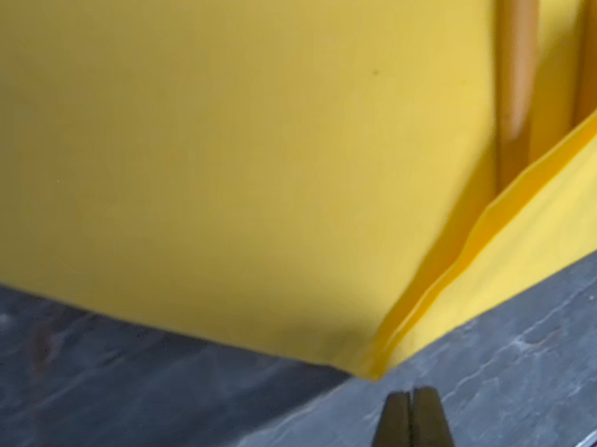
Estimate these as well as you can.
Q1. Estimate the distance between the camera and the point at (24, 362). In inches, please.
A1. ~3.3 inches

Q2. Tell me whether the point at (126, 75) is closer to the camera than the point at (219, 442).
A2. yes

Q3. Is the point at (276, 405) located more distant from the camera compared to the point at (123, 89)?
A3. yes

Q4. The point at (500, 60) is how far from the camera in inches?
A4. ~3.1 inches

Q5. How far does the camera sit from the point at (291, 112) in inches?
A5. ~3.0 inches

